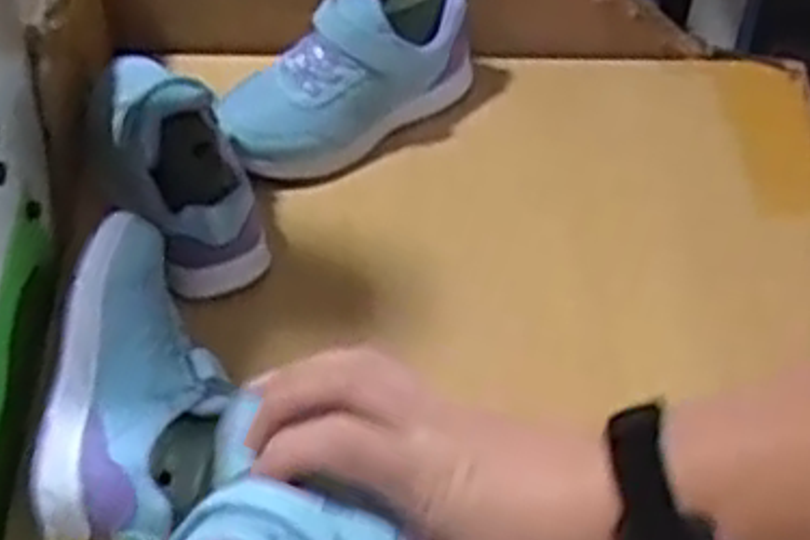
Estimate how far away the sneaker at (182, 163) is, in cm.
73.5
